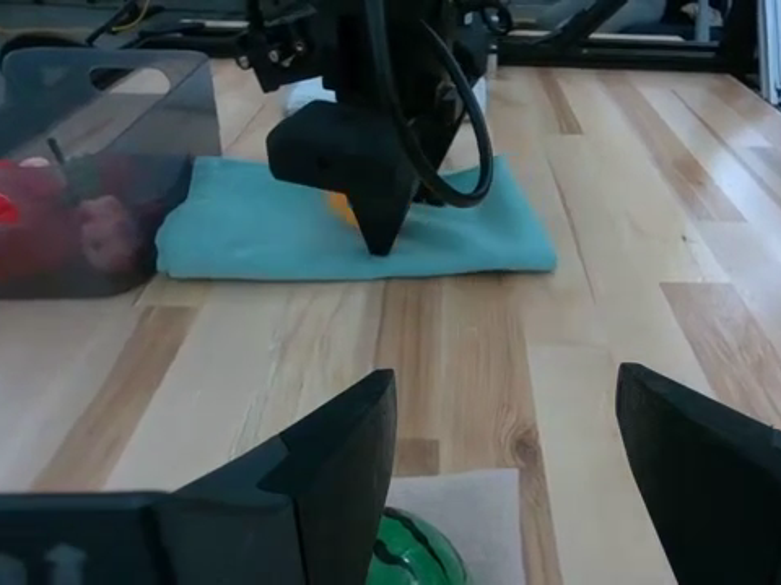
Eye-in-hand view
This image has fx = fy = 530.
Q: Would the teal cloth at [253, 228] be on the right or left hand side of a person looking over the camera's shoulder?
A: Left
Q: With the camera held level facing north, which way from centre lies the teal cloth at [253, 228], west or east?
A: West
